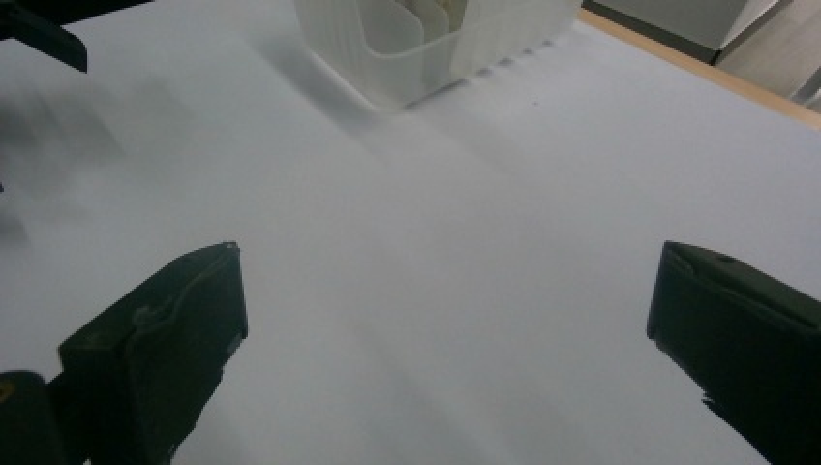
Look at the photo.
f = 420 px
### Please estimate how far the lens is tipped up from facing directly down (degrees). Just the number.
36

